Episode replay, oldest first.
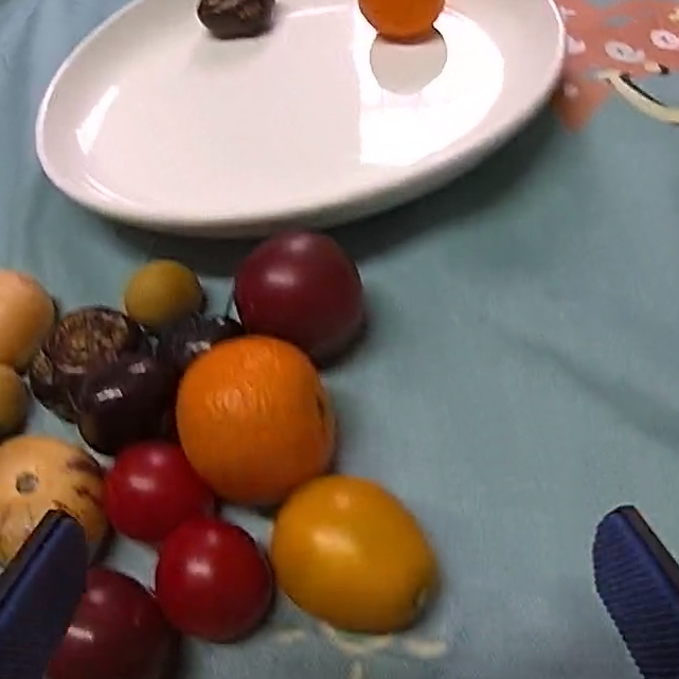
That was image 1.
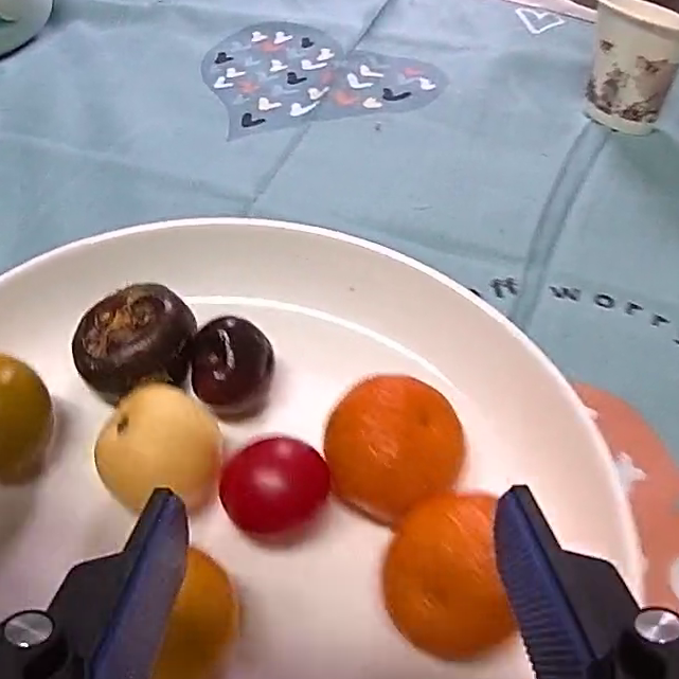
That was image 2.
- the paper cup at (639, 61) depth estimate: 355 mm.
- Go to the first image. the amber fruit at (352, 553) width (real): 43 mm.
